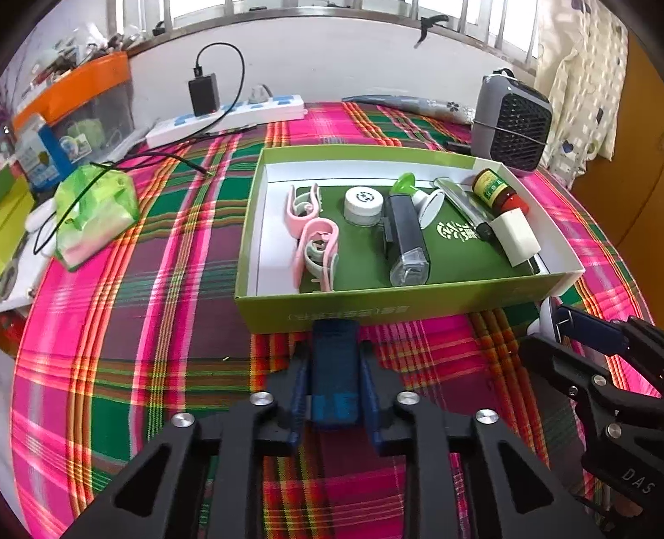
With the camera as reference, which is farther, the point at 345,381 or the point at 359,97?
the point at 359,97

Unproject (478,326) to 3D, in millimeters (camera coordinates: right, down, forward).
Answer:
(89, 34, 138)

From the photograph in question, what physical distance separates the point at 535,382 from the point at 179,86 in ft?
2.423

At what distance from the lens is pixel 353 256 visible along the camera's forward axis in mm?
167

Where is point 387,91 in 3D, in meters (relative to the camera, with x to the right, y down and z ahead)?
(0.135, -0.438, 0.518)

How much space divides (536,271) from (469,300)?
0.097 meters

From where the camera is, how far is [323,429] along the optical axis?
0.098 metres

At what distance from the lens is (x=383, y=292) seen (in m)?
0.111

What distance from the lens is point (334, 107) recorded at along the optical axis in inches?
15.40

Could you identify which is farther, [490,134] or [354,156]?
[490,134]

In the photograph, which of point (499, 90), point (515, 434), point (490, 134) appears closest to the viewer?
point (515, 434)

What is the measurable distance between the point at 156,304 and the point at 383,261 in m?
0.152

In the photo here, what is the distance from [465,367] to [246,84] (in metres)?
0.629

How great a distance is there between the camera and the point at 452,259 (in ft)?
0.558

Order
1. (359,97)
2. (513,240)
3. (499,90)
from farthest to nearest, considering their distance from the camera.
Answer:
(359,97), (499,90), (513,240)

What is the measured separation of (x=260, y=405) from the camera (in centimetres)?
7.2

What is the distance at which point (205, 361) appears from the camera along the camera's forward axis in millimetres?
120

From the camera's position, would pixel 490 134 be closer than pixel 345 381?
No

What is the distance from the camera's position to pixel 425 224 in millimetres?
184

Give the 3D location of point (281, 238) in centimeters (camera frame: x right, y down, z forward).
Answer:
(-3.4, -2.1, 17.4)

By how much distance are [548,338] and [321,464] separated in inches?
4.71

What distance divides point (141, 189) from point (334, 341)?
27.2 centimetres

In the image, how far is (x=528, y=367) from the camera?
0.094 m
